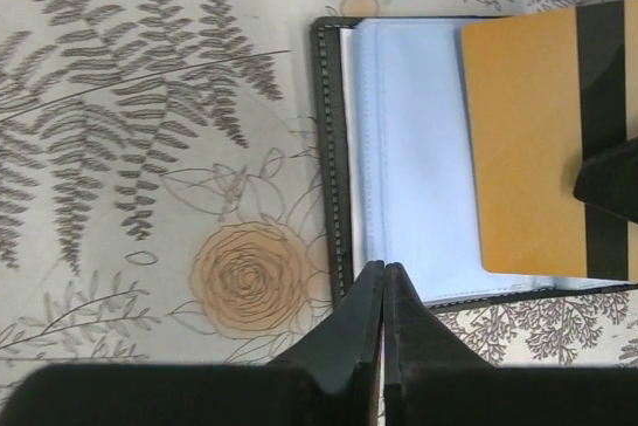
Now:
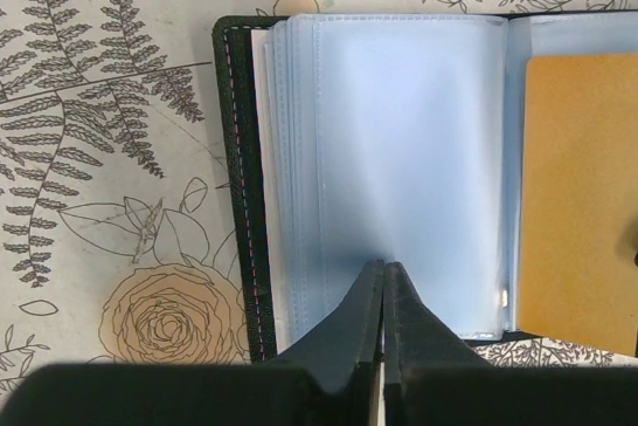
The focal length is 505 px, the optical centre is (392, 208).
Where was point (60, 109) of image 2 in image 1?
[164, 89]
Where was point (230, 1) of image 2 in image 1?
[306, 0]
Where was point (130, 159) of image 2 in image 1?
[220, 132]
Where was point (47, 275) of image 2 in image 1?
[149, 230]
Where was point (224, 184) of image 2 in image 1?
[298, 154]
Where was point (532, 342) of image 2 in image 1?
[556, 297]
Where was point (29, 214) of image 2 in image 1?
[136, 178]
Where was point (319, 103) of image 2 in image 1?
[382, 84]
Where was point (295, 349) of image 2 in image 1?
on the gripper
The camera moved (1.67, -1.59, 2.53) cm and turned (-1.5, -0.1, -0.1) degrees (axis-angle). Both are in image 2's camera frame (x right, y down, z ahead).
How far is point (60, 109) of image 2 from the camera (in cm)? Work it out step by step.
In image 1: (164, 89)
Lens distortion: small
With the camera's turn undone = (164, 89) rotated by (1.5, 0.1, 0.1) degrees = (164, 75)
Shift in x = 164 - 60 = 104 px
Pixels from centre = 164 - 392 = -228 px
Depth = (focal length · move right - pixels from centre · move ahead) / shift = (505 · 1.67 - (-228) · 2.53) / 104 = (843.35 - (-576.84)) / 104 = 1420.19 / 104 = 13.7 cm
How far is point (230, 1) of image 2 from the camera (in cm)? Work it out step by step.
In image 1: (306, 0)
Lens distortion: small
With the camera's turn undone = (306, 0) rotated by (1.5, 0.1, 0.1) degrees = (306, -16)
Shift in x = 306 - 230 = 76 px
Pixels from centre = 306 - 392 = -86 px
Depth = (focal length · move right - pixels from centre · move ahead) / shift = (505 · 1.67 - (-86) · 2.53) / 76 = (843.35 - (-217.58)) / 76 = 1060.93 / 76 = 14.0 cm
